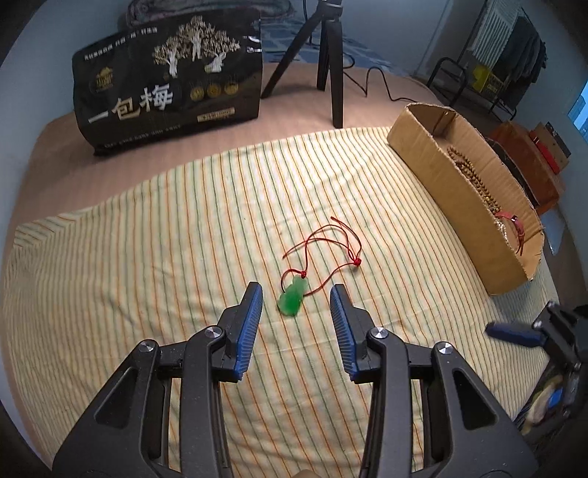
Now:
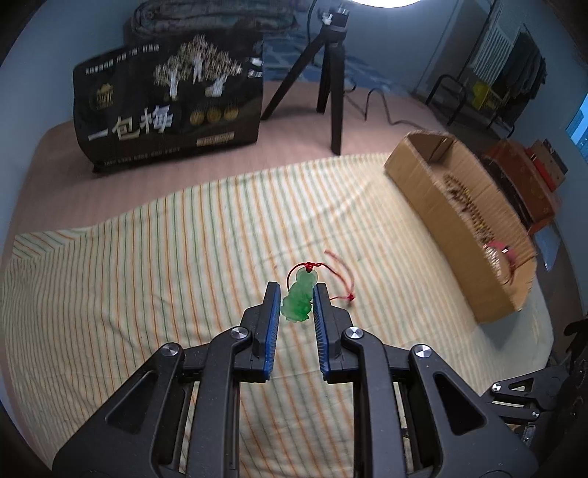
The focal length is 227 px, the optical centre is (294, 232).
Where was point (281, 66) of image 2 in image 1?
[279, 49]
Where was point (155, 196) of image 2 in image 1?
[157, 171]
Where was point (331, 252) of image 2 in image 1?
[337, 218]
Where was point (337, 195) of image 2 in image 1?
[341, 164]
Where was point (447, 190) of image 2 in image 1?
[451, 159]
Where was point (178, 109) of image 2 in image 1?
[178, 87]
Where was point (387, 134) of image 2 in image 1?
[388, 109]
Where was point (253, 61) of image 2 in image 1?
[250, 38]
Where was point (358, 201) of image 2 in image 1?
[362, 170]
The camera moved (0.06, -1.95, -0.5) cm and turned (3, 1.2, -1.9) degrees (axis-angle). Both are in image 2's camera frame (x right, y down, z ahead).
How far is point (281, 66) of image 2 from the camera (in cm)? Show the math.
Same point in image 1: (279, 49)
Lens distortion: too large to triangulate
Depth by eye ~ 50.8 cm
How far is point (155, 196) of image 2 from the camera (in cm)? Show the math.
Same point in image 1: (157, 171)
Lens distortion: too large to triangulate
Depth by eye ~ 21.2 cm
